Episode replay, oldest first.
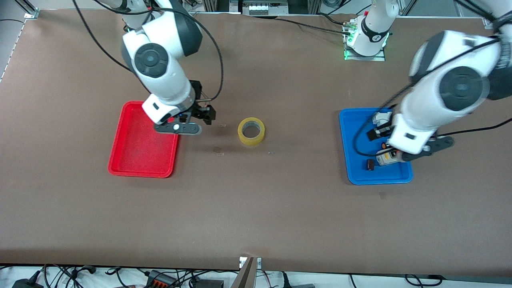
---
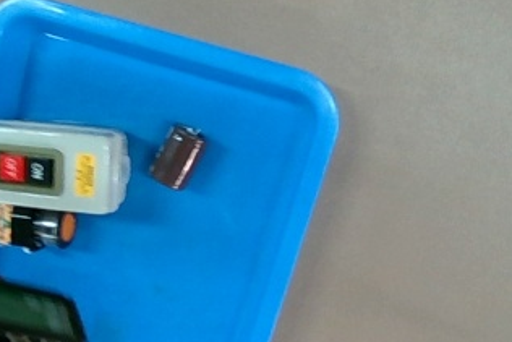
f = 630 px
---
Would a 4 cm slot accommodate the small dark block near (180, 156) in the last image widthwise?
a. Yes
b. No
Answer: a
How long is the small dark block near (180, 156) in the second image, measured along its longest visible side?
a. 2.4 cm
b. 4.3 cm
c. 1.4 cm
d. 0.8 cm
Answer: b
